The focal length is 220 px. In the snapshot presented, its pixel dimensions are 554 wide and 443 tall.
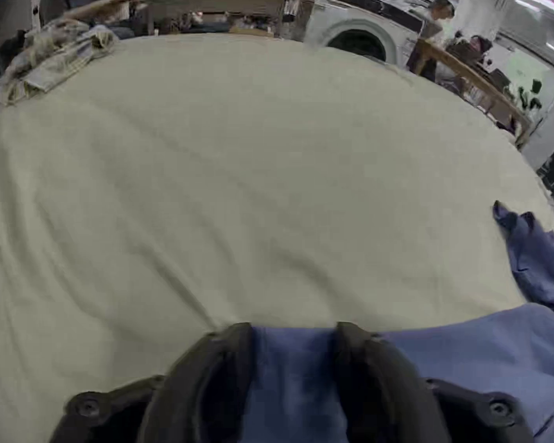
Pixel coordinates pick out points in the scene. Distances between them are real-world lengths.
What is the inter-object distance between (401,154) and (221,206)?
0.630ft

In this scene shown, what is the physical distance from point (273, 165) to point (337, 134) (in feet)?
0.283

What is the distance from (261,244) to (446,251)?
142 mm

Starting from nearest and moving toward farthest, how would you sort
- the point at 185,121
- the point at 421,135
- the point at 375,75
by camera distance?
the point at 185,121
the point at 421,135
the point at 375,75

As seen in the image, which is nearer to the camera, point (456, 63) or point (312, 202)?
point (312, 202)

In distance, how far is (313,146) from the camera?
18.2 centimetres

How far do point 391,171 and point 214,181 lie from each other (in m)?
0.152

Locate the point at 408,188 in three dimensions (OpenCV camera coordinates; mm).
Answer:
(116, -31, 174)

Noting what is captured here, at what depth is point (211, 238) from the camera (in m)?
0.118

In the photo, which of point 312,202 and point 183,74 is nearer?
point 312,202

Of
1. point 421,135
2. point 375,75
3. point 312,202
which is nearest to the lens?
point 312,202

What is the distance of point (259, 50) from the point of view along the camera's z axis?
37.4 cm

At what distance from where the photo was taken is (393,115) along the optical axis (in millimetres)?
270

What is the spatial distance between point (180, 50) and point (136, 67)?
123 millimetres

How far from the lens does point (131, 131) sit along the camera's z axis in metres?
0.161

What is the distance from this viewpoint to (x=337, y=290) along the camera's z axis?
0.112 meters

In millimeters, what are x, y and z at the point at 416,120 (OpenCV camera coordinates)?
(221, -165, 287)

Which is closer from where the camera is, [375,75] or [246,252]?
[246,252]

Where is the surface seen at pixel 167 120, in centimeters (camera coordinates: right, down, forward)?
(-10.2, -9.3, 17.7)

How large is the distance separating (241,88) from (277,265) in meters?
0.221

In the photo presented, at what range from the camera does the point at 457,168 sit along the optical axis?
225mm

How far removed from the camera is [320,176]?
0.528 ft

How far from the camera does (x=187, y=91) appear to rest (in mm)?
215
